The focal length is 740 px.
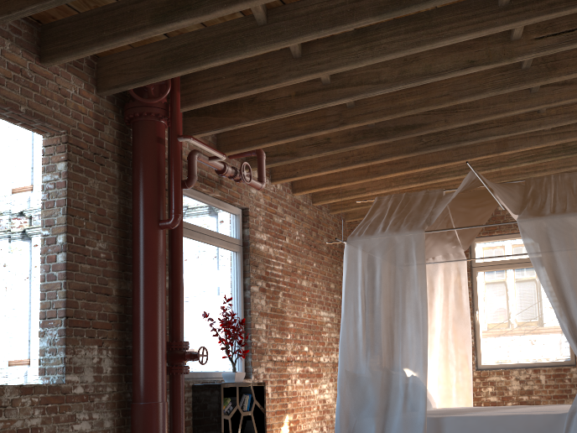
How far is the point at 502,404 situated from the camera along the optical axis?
9.22m

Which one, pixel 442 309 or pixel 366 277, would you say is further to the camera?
pixel 442 309

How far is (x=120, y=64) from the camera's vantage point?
19.4 feet

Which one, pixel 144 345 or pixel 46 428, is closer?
pixel 46 428

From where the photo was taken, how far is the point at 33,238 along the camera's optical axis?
19.7 meters

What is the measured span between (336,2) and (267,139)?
2.27 m

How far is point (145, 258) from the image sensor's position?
583 centimetres

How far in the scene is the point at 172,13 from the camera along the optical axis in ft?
16.5

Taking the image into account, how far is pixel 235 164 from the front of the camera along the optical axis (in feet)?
25.7

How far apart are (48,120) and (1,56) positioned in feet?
1.68

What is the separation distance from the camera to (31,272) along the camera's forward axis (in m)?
19.5

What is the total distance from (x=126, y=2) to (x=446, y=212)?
3824 mm

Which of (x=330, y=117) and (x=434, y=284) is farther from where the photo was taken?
(x=434, y=284)

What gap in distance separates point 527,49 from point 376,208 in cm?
229

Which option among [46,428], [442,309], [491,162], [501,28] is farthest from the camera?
[491,162]

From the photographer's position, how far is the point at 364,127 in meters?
7.53

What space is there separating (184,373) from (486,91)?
3.51m

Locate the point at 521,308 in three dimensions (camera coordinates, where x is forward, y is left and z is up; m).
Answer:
(9.45, -3.06, -1.20)

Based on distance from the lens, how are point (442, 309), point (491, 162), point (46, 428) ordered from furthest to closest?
point (491, 162) > point (442, 309) > point (46, 428)

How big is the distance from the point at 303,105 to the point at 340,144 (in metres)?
1.18

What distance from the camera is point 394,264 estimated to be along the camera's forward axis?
21.5ft

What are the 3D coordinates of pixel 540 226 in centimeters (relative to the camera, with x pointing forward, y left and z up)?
(605, -211, -7)

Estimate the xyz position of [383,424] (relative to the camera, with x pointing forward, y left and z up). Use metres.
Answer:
(6.26, -0.83, -1.80)
